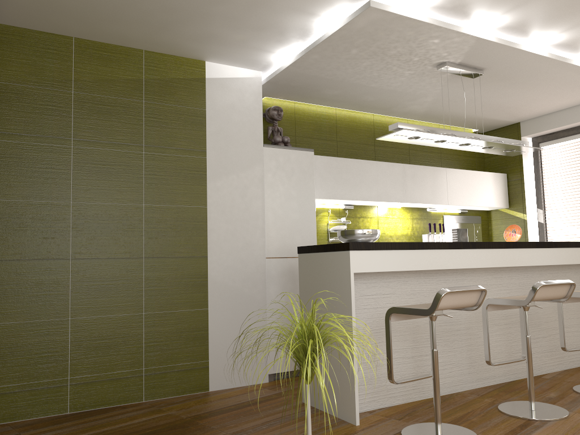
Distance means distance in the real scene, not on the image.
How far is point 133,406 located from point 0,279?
1.29 m

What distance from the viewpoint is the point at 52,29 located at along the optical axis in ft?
12.0

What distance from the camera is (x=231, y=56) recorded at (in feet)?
13.8

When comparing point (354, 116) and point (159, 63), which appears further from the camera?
point (354, 116)

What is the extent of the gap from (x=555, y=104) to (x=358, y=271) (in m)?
3.71

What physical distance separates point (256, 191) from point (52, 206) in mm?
1640

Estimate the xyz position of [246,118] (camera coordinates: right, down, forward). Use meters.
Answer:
(-0.38, -0.87, 4.44)

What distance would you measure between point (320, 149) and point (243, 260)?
169 cm

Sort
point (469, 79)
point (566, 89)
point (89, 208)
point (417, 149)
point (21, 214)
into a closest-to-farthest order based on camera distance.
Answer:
point (21, 214) < point (89, 208) < point (469, 79) < point (566, 89) < point (417, 149)

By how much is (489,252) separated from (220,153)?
2.31 metres

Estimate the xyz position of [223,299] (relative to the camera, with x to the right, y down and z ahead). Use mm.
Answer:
(-553, 680, 4175)

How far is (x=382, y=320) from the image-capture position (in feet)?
11.6

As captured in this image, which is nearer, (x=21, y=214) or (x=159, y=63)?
(x=21, y=214)

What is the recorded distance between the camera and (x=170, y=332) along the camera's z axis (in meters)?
3.94

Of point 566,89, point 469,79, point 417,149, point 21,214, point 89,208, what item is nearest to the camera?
point 21,214

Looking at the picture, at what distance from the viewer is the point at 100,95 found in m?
3.84

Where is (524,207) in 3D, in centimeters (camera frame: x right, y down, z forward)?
(285, -12, 611)

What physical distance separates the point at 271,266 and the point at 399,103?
228 cm

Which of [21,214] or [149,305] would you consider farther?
[149,305]

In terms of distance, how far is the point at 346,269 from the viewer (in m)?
3.23

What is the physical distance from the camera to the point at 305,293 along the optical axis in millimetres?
3669

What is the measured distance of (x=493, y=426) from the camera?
3.01 metres

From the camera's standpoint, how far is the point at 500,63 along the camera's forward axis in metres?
4.29
